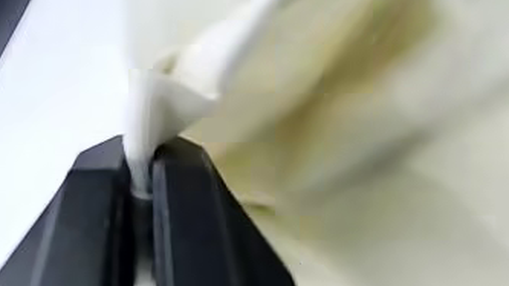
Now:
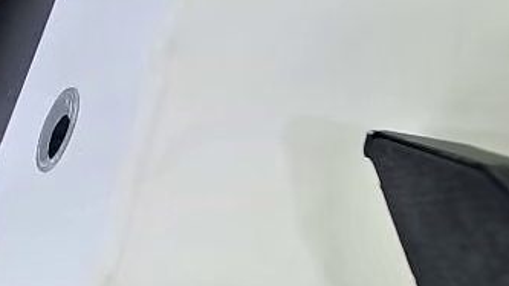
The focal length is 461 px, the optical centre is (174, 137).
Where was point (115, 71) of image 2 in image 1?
out of view
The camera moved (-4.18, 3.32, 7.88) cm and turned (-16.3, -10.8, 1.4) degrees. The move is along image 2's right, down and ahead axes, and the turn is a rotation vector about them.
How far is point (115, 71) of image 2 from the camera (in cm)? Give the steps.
Match in image 1: out of view, so can't triangulate
Depth by eye ≈ 30.5 cm
